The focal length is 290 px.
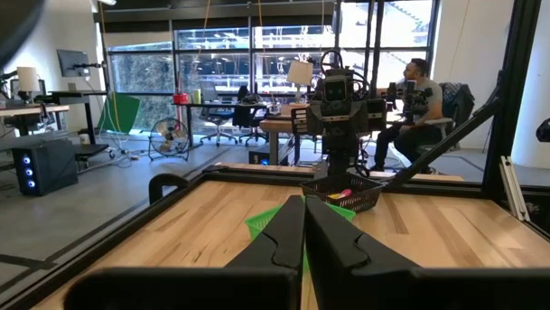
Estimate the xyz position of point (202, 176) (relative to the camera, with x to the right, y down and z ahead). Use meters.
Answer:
(-0.200, 0.060, 0.812)

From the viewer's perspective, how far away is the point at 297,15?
449.8 centimetres

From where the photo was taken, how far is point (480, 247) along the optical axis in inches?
18.83

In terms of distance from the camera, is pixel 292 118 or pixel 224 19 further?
pixel 224 19

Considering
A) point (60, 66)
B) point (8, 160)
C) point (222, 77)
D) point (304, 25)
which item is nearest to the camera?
point (8, 160)

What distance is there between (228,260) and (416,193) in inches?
19.83

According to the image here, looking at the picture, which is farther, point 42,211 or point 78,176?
point 78,176

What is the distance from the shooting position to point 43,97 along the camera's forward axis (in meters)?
3.486

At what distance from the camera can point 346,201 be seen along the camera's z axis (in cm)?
57.8

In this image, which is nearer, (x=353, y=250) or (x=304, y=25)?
(x=353, y=250)

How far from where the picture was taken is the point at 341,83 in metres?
0.575

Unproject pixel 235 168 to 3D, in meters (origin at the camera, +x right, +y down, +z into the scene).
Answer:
(-0.120, 0.041, 0.884)

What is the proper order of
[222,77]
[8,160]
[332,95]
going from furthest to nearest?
[222,77] → [8,160] → [332,95]

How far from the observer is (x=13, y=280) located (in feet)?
5.604

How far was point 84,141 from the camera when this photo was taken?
4.565 m

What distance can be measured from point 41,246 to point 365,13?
460.9 cm

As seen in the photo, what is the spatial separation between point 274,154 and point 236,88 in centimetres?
295.3

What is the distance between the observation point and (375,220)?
22.71 inches

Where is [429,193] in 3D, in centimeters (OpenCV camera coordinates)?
(38.0, 9.6, 71.0)

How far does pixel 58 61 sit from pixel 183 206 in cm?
419.9

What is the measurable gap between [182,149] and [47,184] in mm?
1903

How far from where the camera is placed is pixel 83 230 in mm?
2315

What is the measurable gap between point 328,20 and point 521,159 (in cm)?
322.0
